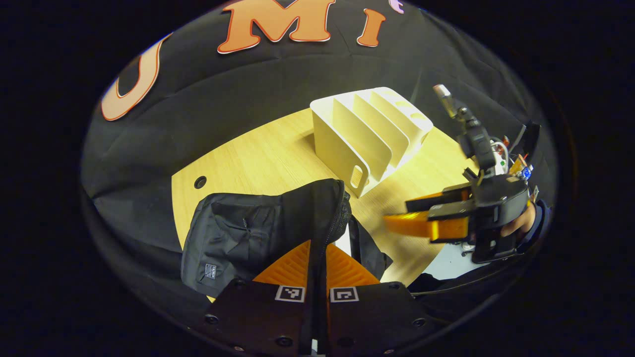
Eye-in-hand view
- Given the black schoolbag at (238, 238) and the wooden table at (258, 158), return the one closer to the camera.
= black schoolbag
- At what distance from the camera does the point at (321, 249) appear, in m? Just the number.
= 0.117
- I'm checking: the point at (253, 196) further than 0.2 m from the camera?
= yes
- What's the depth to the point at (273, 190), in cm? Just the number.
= 43.1
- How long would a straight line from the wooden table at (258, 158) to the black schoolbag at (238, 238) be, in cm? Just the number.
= 31.3
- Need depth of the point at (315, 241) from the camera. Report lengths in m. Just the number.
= 0.128
